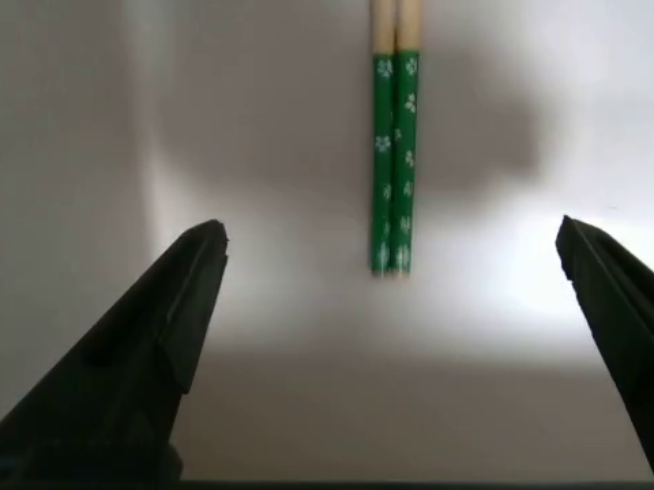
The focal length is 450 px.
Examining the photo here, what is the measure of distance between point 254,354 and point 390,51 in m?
0.135

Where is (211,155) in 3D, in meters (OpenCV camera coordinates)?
(-0.043, -0.034, 0.172)

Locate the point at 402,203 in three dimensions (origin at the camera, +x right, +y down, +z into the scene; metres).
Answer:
(0.029, -0.016, 0.167)

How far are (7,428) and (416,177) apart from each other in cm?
14.3

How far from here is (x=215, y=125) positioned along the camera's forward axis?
0.168 metres

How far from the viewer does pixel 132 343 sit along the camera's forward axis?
8.4 centimetres

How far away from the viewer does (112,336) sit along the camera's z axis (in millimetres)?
86

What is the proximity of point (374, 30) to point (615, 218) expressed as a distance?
0.117 metres

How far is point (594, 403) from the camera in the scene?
0.618 ft

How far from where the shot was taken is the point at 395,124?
0.161m

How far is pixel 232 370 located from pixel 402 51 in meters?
0.148

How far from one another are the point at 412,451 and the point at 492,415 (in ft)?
0.135

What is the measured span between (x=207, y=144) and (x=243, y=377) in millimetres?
101

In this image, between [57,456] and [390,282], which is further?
[390,282]

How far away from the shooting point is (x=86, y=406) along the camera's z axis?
0.072m

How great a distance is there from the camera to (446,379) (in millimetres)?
191

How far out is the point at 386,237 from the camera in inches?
6.84

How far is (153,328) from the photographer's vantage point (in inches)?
3.40

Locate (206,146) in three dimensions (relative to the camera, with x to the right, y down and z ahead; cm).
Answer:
(-4.5, -3.7, 17.1)
